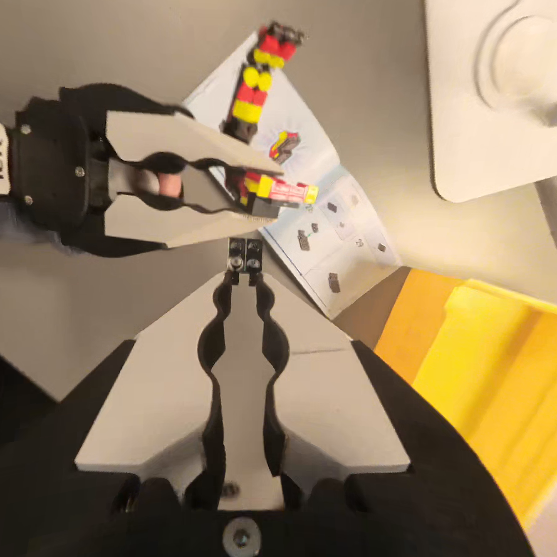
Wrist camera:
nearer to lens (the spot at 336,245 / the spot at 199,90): spot at 199,90
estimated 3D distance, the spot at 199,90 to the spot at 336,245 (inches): 7.6
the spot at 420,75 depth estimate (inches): 13.5
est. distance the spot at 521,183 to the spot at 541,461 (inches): 12.1
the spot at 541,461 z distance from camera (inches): 15.5
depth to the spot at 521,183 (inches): 15.4
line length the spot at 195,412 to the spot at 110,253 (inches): 6.2
